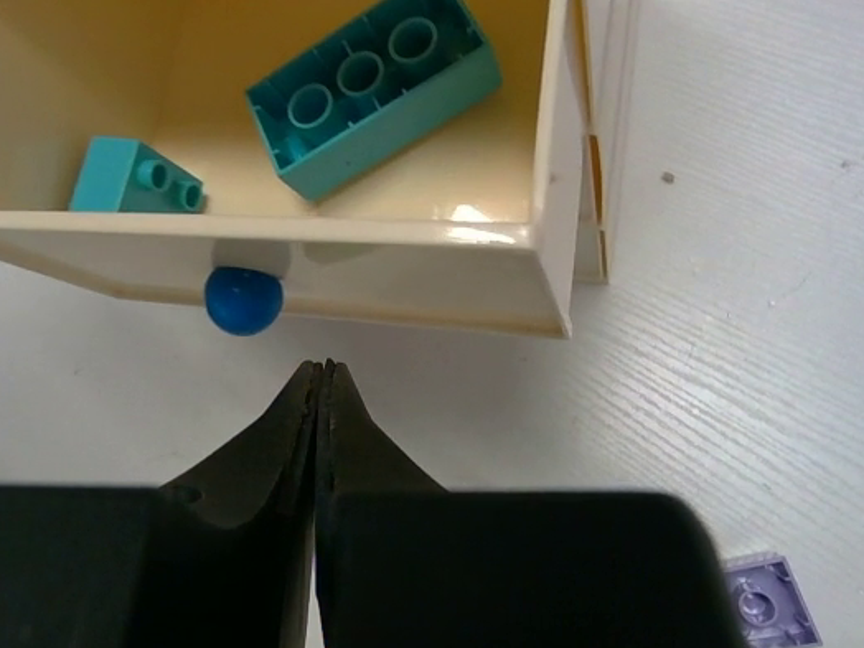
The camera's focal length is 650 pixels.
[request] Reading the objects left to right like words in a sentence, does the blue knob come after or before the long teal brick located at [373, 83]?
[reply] before
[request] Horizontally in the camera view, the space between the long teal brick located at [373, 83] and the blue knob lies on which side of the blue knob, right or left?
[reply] right
